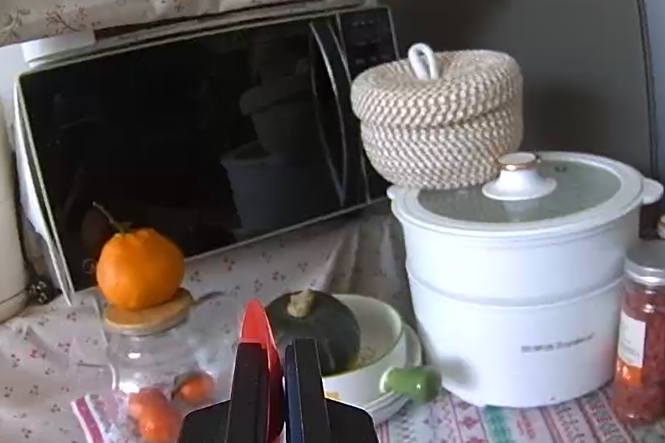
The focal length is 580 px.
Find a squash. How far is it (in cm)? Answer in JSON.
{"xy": [296, 314], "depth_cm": 50.4}
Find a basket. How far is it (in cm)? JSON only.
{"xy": [440, 120], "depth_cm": 47.8}
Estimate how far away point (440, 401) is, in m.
0.505
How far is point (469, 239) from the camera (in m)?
0.428
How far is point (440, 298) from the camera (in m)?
0.474
